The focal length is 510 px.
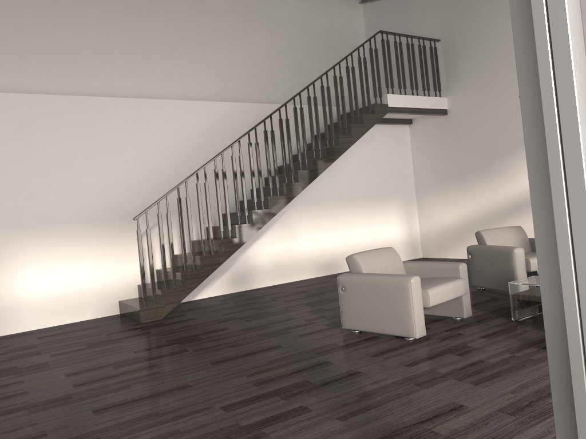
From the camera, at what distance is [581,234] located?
1.04 metres

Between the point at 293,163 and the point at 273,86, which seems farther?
the point at 273,86

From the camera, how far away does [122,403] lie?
11.1 ft

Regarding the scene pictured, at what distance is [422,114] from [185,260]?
5072 millimetres

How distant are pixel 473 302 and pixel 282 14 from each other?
689cm

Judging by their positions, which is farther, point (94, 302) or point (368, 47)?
point (368, 47)

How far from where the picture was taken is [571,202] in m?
1.05

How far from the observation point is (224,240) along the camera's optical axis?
266 inches

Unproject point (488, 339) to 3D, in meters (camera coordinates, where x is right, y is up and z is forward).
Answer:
(1.56, -1.12, 4.05)

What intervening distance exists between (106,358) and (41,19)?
5.49m

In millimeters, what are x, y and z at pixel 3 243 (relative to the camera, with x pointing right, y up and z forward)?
(-3567, -534, 6240)

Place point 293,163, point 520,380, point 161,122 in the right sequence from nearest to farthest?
point 520,380 → point 161,122 → point 293,163

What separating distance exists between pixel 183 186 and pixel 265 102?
2.85 m

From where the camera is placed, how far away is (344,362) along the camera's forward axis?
3.81 meters

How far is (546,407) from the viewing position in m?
2.70

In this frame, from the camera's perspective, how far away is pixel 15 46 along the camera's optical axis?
737 centimetres

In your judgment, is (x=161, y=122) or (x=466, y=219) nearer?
(x=161, y=122)

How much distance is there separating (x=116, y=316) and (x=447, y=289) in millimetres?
4459

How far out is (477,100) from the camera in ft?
29.1

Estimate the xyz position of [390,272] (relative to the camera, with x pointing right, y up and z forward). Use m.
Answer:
(0.95, -0.71, 4.95)

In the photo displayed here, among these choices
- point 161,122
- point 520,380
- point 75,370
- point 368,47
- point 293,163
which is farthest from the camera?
point 368,47

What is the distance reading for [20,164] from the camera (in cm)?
640

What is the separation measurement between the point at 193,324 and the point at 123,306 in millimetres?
1459
